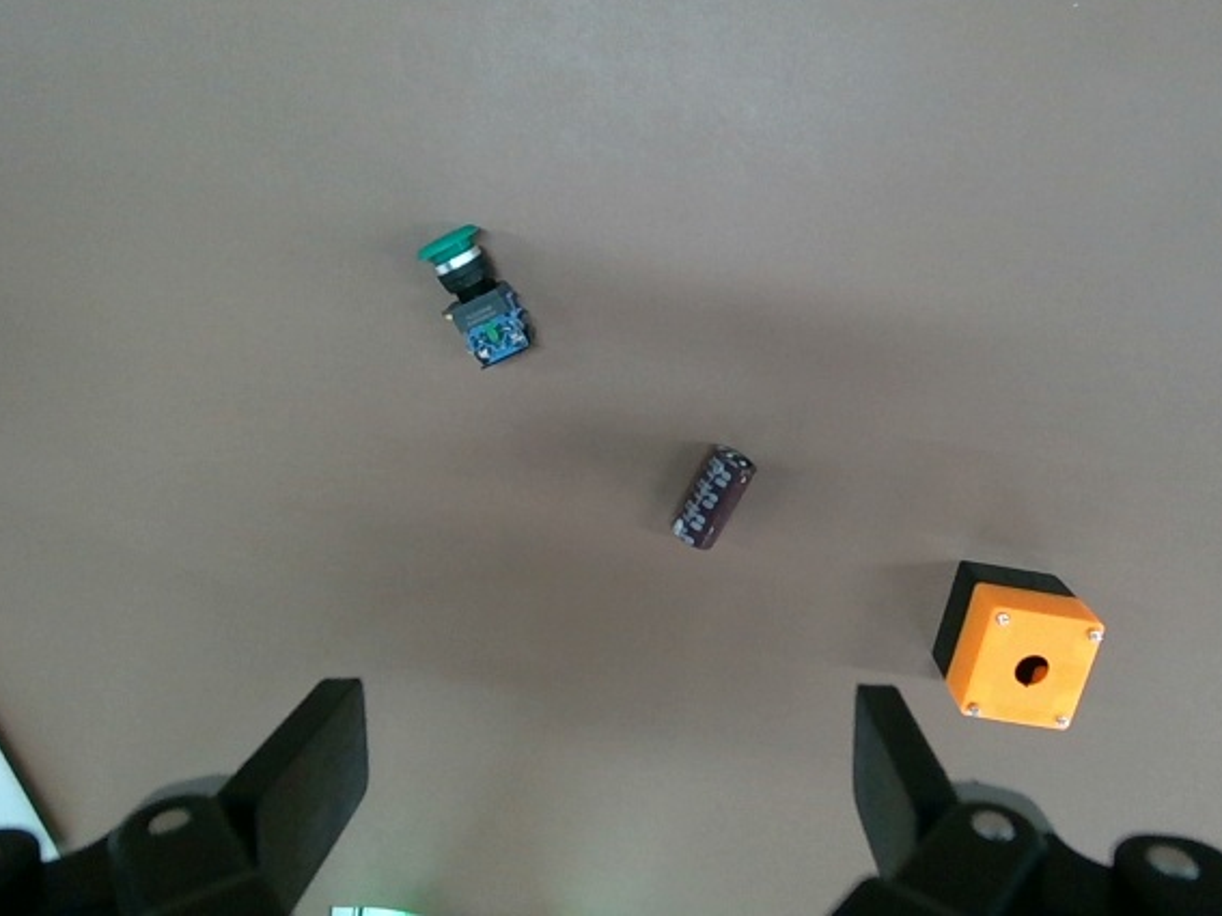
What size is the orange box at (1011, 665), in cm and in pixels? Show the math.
Physical size ≈ 9.7 cm
Edges: (995, 718), (1039, 574)
Apparent size = √((1039 − 995)² + (718 − 574)²) = 151 px
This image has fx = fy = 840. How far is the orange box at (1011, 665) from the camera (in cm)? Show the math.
Depth = focal length × physical size ÷ apparent size = 840 × 9.7 ÷ 151 = 54.0 cm
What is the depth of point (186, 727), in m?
0.594
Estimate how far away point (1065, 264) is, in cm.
50.4
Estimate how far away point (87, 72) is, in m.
0.471
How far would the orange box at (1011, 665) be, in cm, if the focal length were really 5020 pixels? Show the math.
Depth = focal length × physical size ÷ apparent size = 5020 × 9.7 ÷ 151 = 322.5 cm
